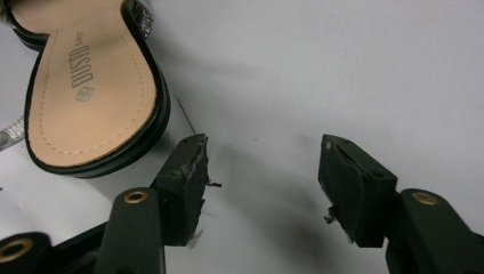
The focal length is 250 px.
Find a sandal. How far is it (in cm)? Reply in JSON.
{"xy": [96, 114], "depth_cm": 8.8}
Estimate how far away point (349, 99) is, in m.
0.144
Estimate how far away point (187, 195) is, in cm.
6.9
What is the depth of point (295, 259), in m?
0.112
